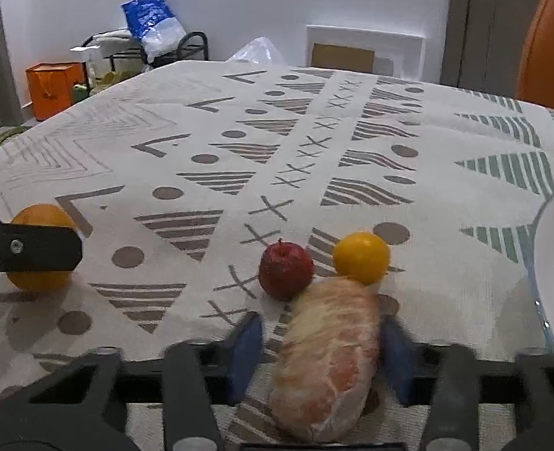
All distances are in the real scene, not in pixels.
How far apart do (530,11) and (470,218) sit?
1.46m

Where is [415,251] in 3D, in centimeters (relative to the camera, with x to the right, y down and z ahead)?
(6.7, 1.3, 20.1)

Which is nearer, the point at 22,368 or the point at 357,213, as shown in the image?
the point at 22,368

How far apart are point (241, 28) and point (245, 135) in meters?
1.58

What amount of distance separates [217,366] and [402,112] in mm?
296

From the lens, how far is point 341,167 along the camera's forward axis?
262 mm

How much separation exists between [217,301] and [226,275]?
1.6cm

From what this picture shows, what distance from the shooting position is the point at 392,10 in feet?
4.65

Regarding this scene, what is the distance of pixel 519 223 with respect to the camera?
0.21 m

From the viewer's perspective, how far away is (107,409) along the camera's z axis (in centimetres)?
7.0

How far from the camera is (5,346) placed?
16.5 centimetres

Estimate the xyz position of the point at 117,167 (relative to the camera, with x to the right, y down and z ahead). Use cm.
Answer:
(-11.1, -3.9, 28.2)

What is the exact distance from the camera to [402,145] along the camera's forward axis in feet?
0.95

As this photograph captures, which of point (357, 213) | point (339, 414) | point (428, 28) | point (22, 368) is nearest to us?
point (339, 414)

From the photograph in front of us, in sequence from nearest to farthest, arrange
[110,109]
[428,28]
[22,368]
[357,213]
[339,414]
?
1. [339,414]
2. [22,368]
3. [357,213]
4. [110,109]
5. [428,28]

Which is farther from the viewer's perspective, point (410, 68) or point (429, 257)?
point (410, 68)

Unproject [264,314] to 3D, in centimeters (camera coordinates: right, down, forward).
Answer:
(-0.5, 3.8, 18.1)

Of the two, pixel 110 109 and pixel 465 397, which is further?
pixel 110 109

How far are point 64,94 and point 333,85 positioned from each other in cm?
224.4

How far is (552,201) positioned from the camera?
0.555 ft

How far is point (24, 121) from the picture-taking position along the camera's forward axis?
2.39 meters

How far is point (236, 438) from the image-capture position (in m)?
0.14

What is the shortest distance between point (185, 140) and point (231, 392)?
24.8 centimetres
